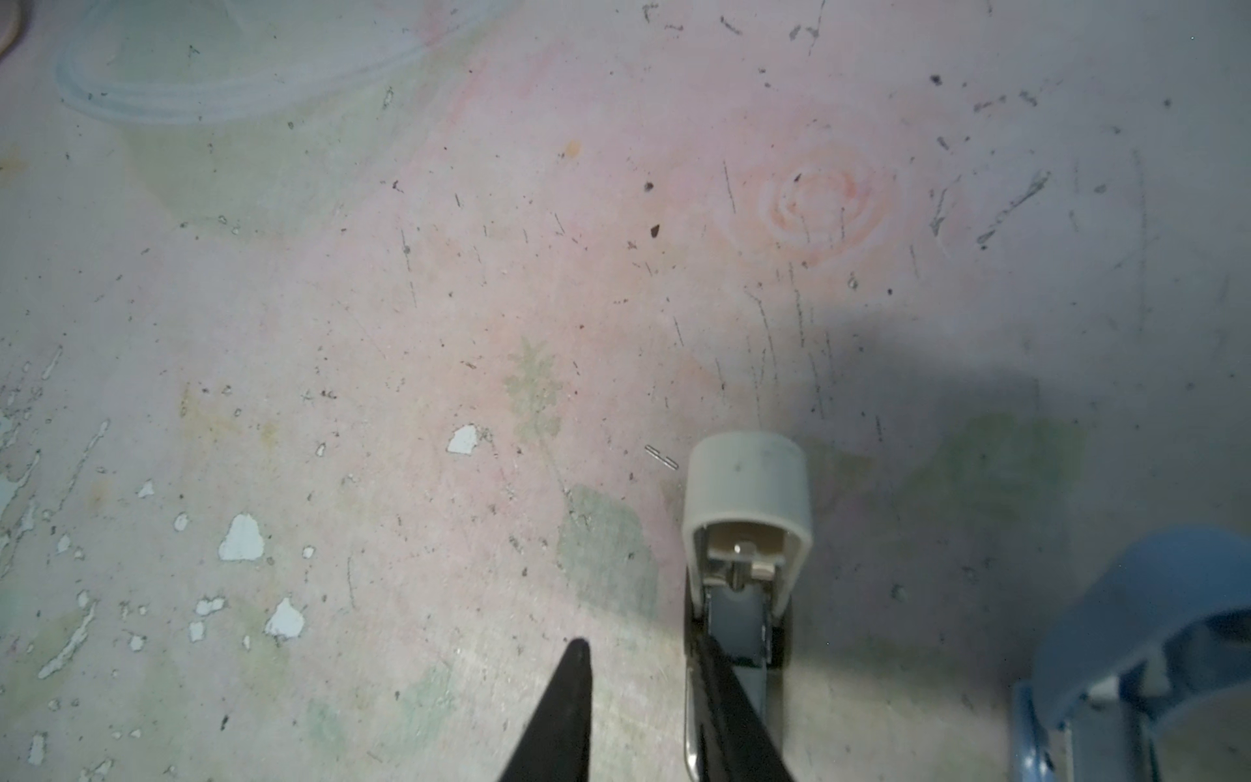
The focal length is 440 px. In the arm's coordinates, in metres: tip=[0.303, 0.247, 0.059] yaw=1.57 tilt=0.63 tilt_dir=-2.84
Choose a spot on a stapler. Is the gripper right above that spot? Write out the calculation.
Stapler: pixel (745, 500)
Spot straight below the gripper: (664, 599)
Offset right in the image ≈ 0.024 m
Offset up in the image ≈ 0.033 m
Image right, in the arm's axes = (cos(yaw), sin(yaw)) = (cos(1.57), sin(1.57)) = (0.001, 1.000)
Image up, in the arm's axes = (-sin(yaw), cos(yaw)) = (-1.000, 0.001)
Move = offset right * image right + offset up * image up = 0.024 * (0.001, 1.000) + 0.033 * (-1.000, 0.001) = (-0.033, 0.024) m
Target = tip + move = (0.303, 0.247) + (-0.033, 0.024) = (0.270, 0.271) m
Distance to move = sqrt((-0.033)^2 + 0.024^2) = 0.041 m
Lined up (within 0.02 m)? 0.041 >= 0.02, so no
